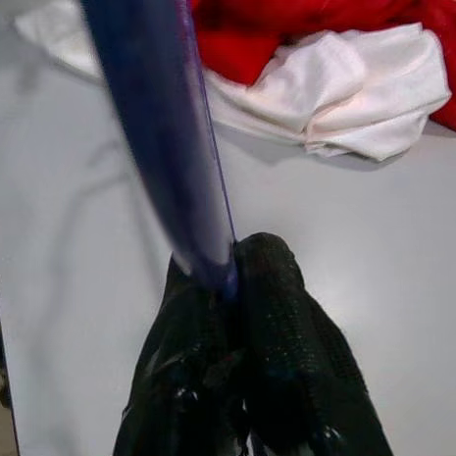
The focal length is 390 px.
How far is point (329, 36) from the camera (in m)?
0.304
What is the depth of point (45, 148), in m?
0.261
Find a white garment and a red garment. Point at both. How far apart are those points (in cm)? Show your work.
White garment: pixel (357, 92), depth ≈ 29.0 cm
Red garment: pixel (239, 31), depth ≈ 30.2 cm
Gap in the image plane ≈ 10.0 cm
Depth gap = 30.2 − 29.0 = 1.2 cm
Total distance = √(gap in the image plane² + depth gap²) = √(10.0² + 1.2²) = 10.1 cm
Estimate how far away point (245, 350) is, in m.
0.066
